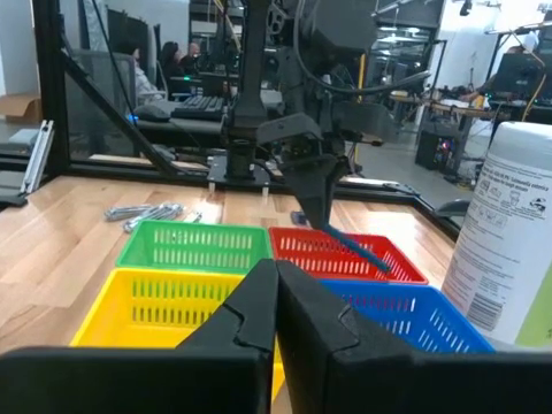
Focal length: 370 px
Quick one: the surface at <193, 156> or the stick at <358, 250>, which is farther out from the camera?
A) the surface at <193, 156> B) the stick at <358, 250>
A
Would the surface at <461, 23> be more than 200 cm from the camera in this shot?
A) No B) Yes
B
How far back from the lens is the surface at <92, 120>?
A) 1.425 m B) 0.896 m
B
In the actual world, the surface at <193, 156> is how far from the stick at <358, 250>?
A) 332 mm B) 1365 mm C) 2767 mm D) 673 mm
D
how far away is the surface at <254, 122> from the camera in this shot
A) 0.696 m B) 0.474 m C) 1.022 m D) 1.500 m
A
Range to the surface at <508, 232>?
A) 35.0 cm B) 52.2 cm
A
